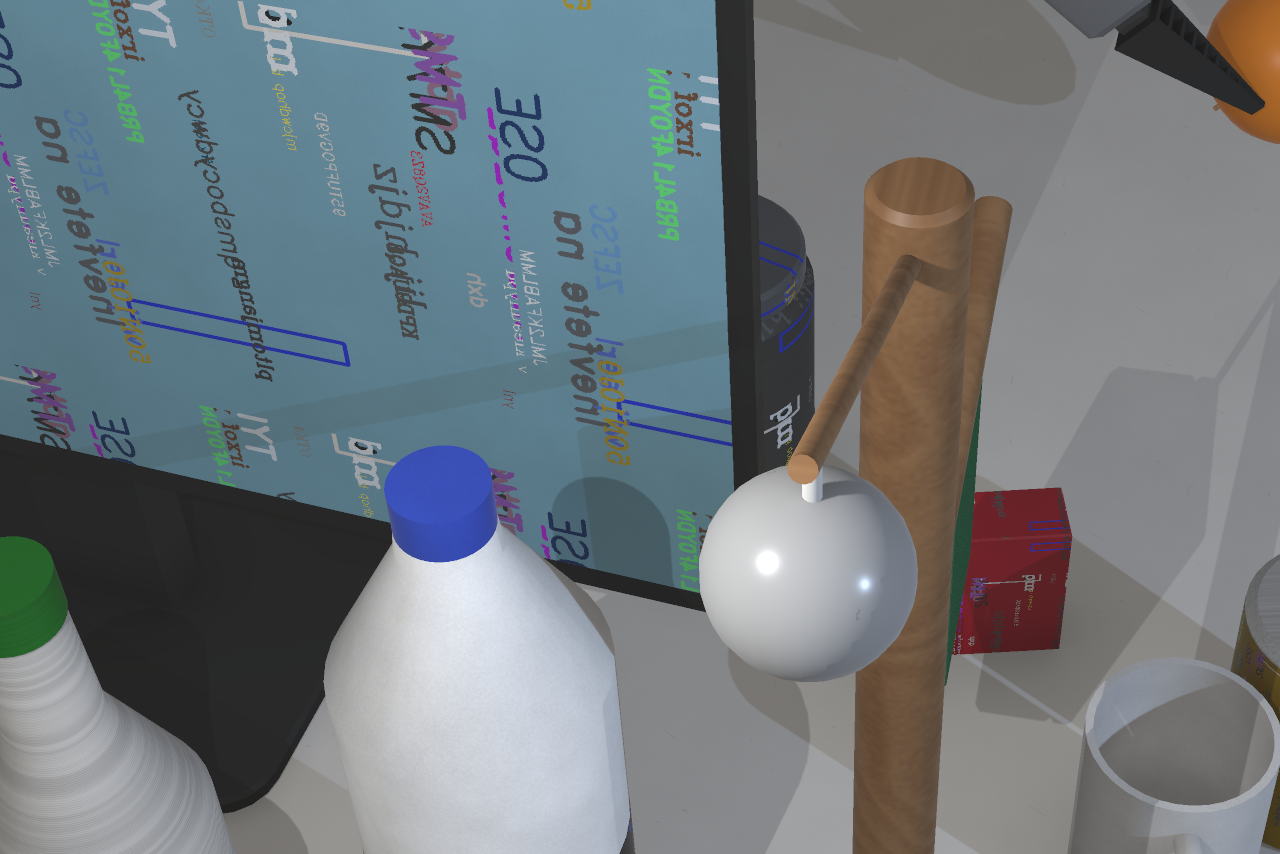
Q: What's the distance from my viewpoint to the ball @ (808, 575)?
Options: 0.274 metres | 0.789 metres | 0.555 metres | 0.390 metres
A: 0.390 metres
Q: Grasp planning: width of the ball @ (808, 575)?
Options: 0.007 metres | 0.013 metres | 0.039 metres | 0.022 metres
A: 0.039 metres
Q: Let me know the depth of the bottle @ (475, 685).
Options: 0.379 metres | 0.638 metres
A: 0.638 metres
